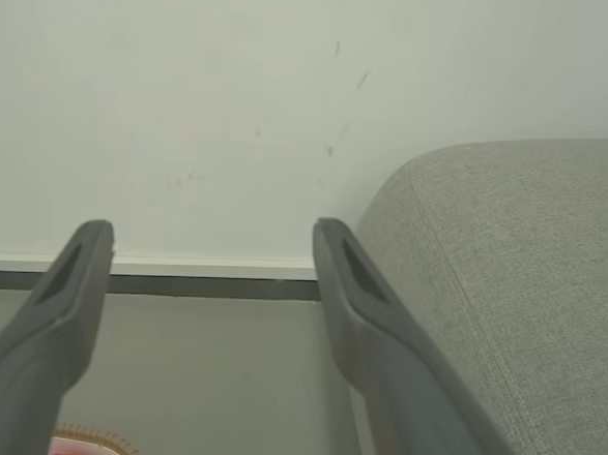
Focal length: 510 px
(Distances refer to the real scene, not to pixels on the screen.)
The vector from point column 157, row 303 to point column 320, row 176 has a length of 0.314m.
A straight line from point column 413, row 57 to point column 517, row 399 would be 0.399m long.
Measured in 3D, the distance from point column 279, row 393 to point column 225, row 268 is 0.187m.
In this image, the depth of point column 225, row 268 is roughly 0.713m.
